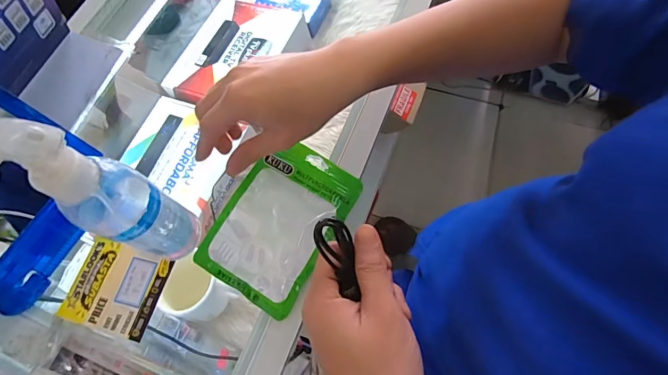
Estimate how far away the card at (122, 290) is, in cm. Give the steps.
Opposite edges: (134, 248), (97, 329)
Real size ≈ 7.9 cm
Size in pixels = sqrt((134 - 97)^2 + (329 - 248)^2) = 89 px
Focal length ≈ 390 px
Depth = focal length * real size / size in pixels = 390 * 7.9 / 89 = 34.6 cm
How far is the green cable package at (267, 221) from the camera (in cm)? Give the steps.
Opposite edges: (311, 148), (229, 285)
Real size ≈ 14.9 cm
Size in pixels = sqrt((311 - 229)^2 + (285 - 148)^2) = 160 px
Depth = focal length * real size / size in pixels = 390 * 14.9 / 160 = 36.3 cm
